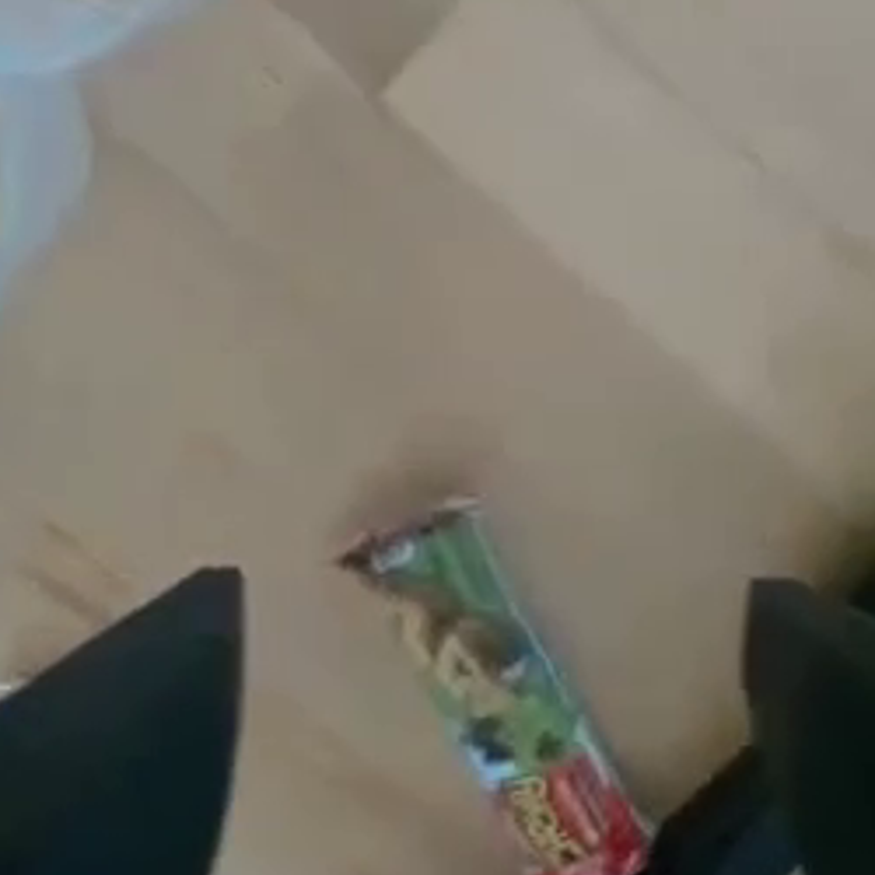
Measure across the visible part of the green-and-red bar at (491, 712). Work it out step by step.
Real size ≈ 3.5 cm
Endpoints: (452, 736), (563, 670)
Size in pixels = √((563 - 452)² + (736 - 670)²) = 129 px
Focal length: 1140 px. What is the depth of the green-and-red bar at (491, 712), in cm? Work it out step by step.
Distance from the camera = focal length · real size / size in pixels = 1140 · 3.5 / 129 = 30.9 cm
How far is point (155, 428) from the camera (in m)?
0.291
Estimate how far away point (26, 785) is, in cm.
6.2
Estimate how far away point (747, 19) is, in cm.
25.4
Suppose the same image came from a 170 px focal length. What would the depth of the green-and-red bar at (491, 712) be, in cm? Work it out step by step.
Distance from the camera = focal length · real size / size in pixels = 170 · 3.5 / 129 = 4.6 cm
